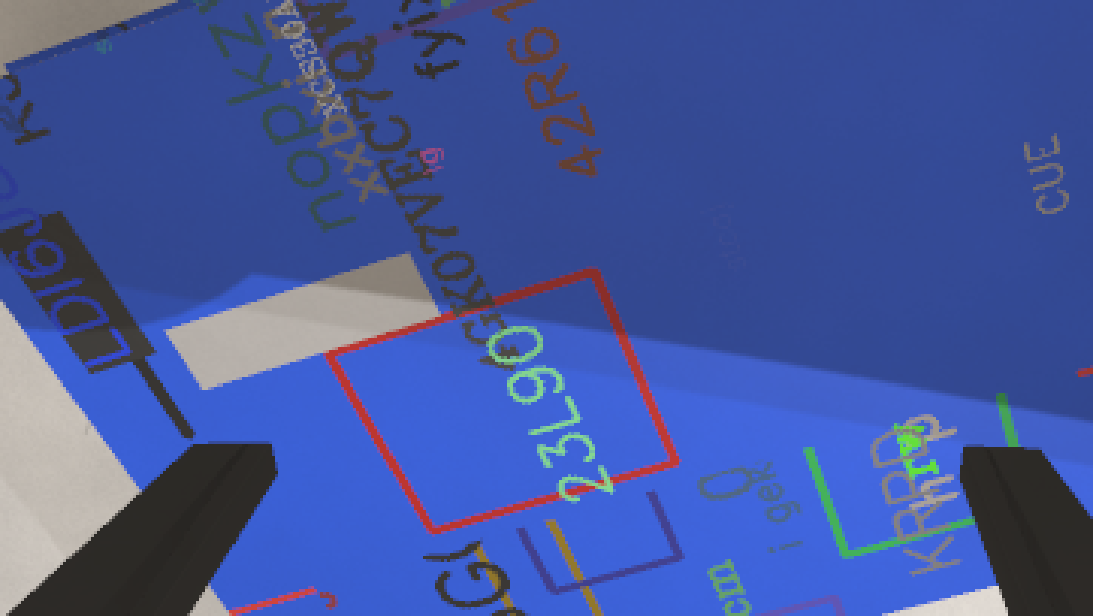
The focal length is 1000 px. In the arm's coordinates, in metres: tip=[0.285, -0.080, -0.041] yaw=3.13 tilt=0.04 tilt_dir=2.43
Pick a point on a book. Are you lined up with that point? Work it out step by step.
Book: at (750, 200)
Where the gripper would land: (634, 256)
Error right in the picture ~ 0.017 m
Error up in the picture ~ 0.009 m
Picture right, in the arm's axes = (cos(yaw), sin(yaw)) = (cos(3.13), sin(3.13)) = (-1.000, 0.012)
Picture up, in the arm's axes = (-sin(yaw), cos(yaw)) = (-0.012, -1.000)
Move = error right * picture right + error up * picture up = 0.017 * (-1.000, 0.012) + 0.009 * (-0.012, -1.000) = (-0.017, -0.009) m
New position = tip + move = (0.285, -0.080) + (-0.017, -0.009) = (0.268, -0.089) m
Distance to move = sqrt((-0.017)**2 + (-0.009)**2) = 0.019 m
Lined up (within 0.02 m)? 0.019 < 0.02, so yes
